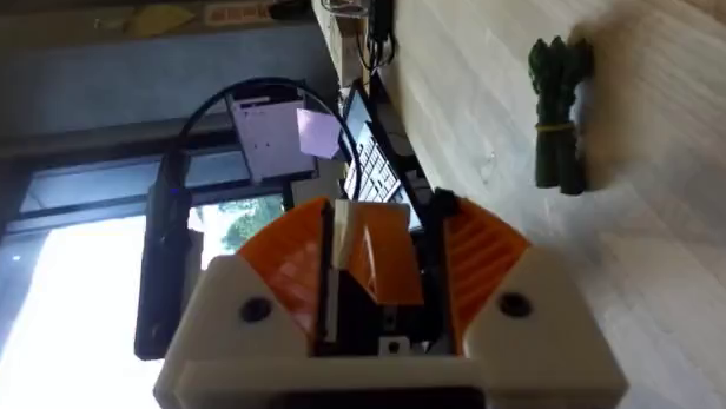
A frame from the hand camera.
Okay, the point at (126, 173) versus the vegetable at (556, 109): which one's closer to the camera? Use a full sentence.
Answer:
Weighing the point at (126, 173) against the vegetable at (556, 109) for camera distance, the nearer is the vegetable at (556, 109).
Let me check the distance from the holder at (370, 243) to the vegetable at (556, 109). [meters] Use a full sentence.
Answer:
The distance separating the holder at (370, 243) and the vegetable at (556, 109) is roughly 0.17 m.
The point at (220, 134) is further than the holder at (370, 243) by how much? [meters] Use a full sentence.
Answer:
Relative to the holder at (370, 243), the point at (220, 134) is further back by 4.01 m.
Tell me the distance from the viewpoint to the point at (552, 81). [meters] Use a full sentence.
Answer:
The camera's distance to the point at (552, 81) comes out to 0.27 m.
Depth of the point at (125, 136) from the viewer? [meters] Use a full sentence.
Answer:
From where the picture was taken, the point at (125, 136) is about 4.02 m away.
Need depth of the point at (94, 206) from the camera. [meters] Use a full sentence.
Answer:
From the lens, the point at (94, 206) is about 4.02 m away.
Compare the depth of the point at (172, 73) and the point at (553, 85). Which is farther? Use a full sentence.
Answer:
Of the point at (172, 73) and the point at (553, 85), the one farther from the camera is the point at (172, 73).
